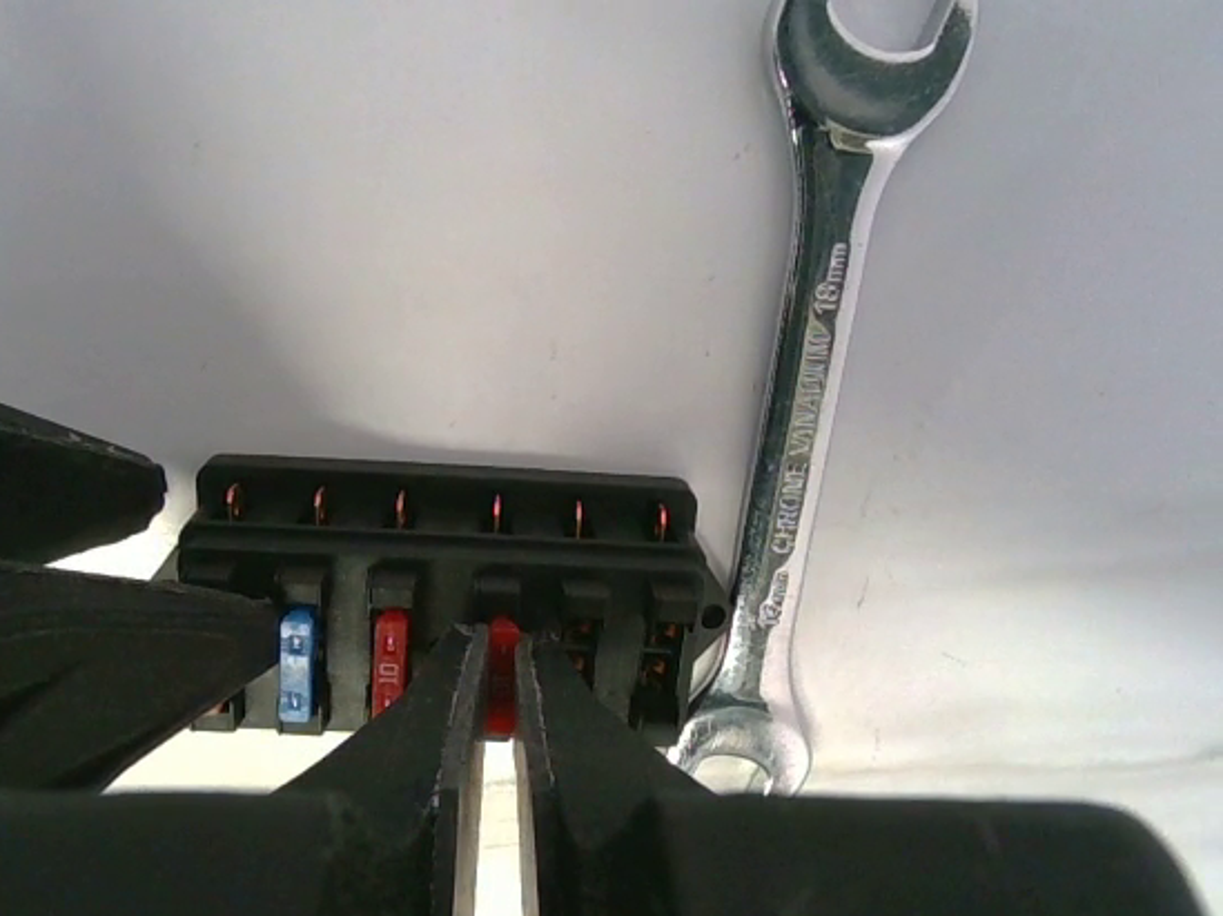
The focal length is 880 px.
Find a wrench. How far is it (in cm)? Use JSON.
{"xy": [858, 101], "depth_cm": 14.6}
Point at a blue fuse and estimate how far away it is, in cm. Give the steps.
Pixel: (299, 625)
Edges: (297, 609), (297, 723)
Span in pixels = 723 - 609 = 114 px
Physical span: about 2.0 cm
Depth = focal length * physical span / span in pixels = 880 * 2.0 / 114 = 15.4 cm
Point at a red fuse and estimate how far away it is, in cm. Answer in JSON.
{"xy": [393, 625], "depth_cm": 14.6}
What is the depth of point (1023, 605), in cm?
18.6
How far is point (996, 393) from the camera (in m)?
0.169
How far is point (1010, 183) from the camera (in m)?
0.156
